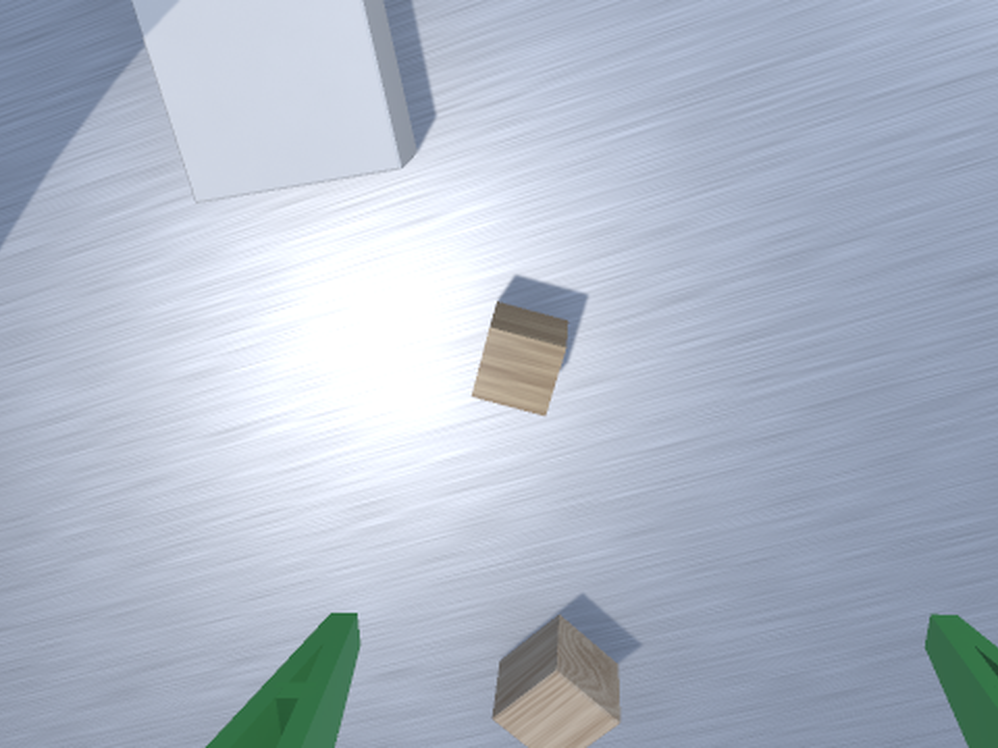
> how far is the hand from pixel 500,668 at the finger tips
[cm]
27.5 centimeters
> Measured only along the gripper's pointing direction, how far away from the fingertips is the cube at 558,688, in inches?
6.9 inches
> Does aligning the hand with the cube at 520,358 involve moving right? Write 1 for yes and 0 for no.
0
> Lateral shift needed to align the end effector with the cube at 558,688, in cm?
left 1.2 centimeters
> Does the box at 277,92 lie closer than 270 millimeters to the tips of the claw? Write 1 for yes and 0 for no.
1
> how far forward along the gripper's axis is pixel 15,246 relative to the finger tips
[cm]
21.4 centimeters
